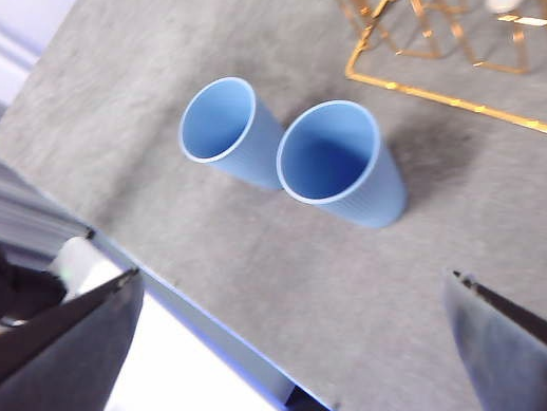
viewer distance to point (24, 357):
0.086 m.
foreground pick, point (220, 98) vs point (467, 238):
Point (467, 238).
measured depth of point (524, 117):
0.385 m.
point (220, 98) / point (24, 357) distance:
0.393 m.
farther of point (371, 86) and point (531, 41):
Point (371, 86).
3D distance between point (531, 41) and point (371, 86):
0.149 m.
